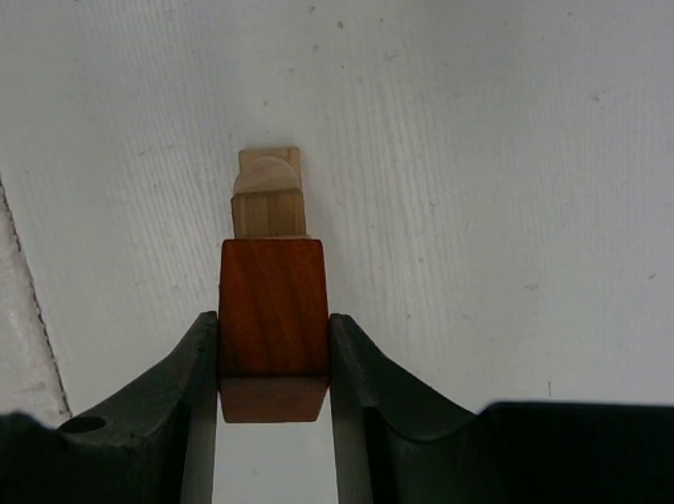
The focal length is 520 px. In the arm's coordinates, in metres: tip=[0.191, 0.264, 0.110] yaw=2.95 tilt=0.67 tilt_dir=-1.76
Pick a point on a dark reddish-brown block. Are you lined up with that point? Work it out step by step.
Dark reddish-brown block: at (272, 307)
Going straight down, the gripper lands at: (279, 311)
Gap right in the picture ~ -0.002 m
Gap up in the picture ~ 0.006 m
Picture right, in the arm's axes = (cos(yaw), sin(yaw)) = (cos(2.95), sin(2.95)) = (-0.982, 0.190)
Picture up, in the arm's axes = (-sin(yaw), cos(yaw)) = (-0.190, -0.982)
Move = gap right * picture right + gap up * picture up = -0.002 * (-0.982, 0.190) + 0.006 * (-0.190, -0.982) = (0.001, -0.006) m
Goal = tip + move = (0.191, 0.264) + (0.001, -0.006) = (0.192, 0.258) m
Length of the move = sqrt(0.001**2 + (-0.006)**2) = 0.006 m
Lined up (within 0.02 m)? 0.006 < 0.02, so yes
